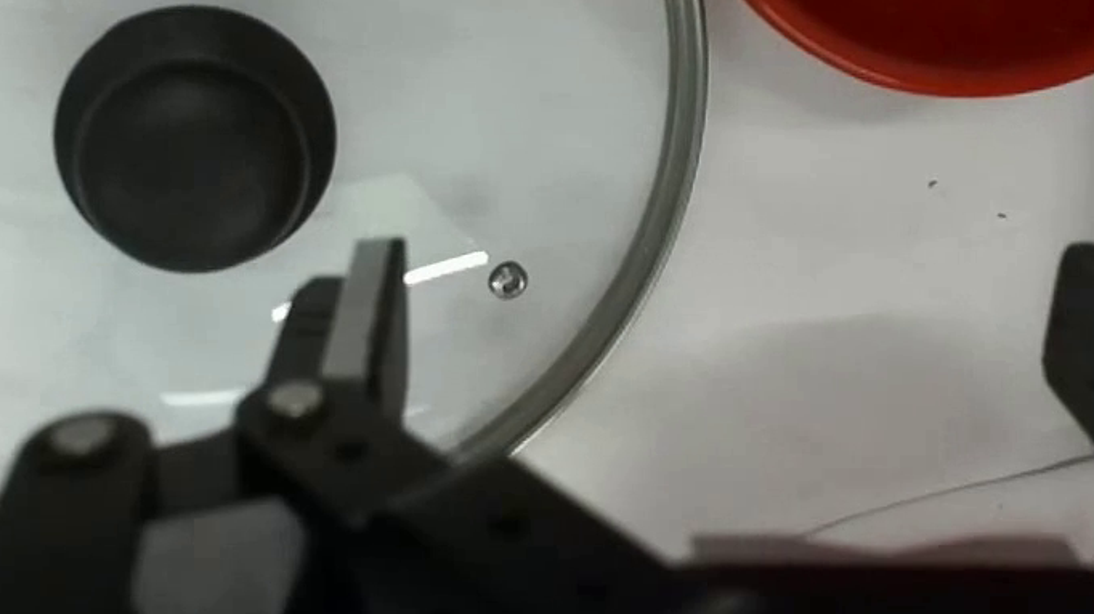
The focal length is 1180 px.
### Width across the black knob, please. Use millimeters. Just the number.
55

### Give the depth of the black knob relative to the camera. Use millimeters. Just the number.
230

